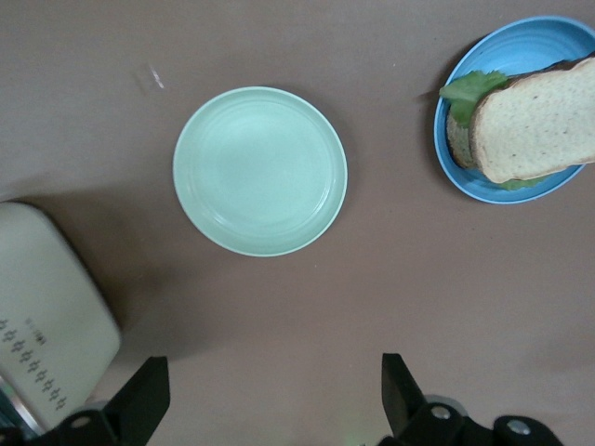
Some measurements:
1. so where's the sandwich relative to the camera? x, y, z please, in cm, axes x right, y down, z forward.
[24.1, -10.6, 36.2]
